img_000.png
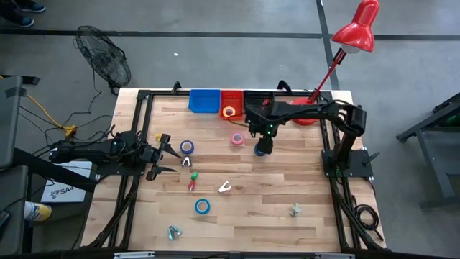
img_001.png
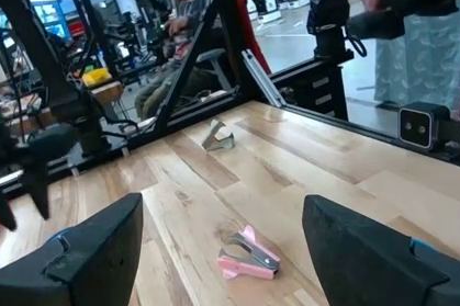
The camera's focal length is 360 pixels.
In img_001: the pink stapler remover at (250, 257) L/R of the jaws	Right
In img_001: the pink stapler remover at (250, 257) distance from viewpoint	33.2 cm
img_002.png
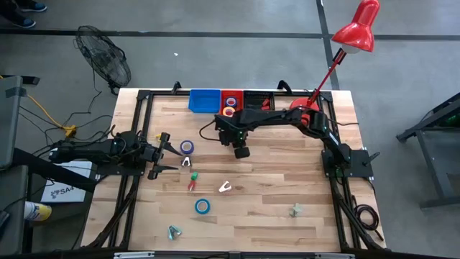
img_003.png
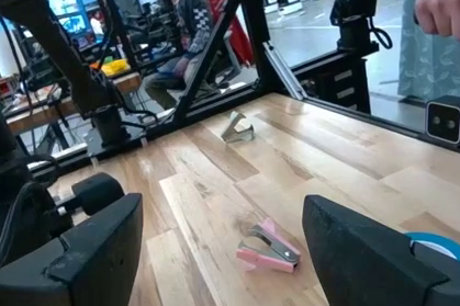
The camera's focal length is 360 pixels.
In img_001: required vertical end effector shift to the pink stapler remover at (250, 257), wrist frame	Down 14.7 cm
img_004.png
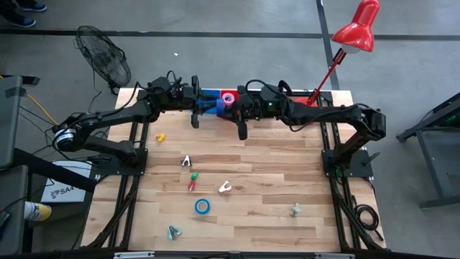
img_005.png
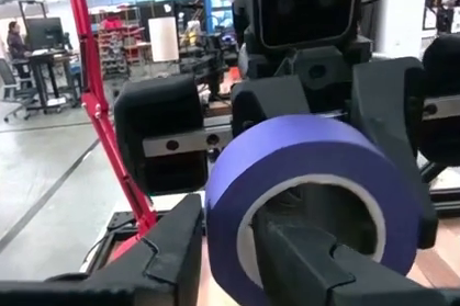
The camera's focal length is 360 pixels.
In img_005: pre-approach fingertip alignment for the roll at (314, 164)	Right 2.1 cm, up 2.2 cm
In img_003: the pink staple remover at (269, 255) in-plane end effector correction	Right 5.7 cm, down 14.0 cm
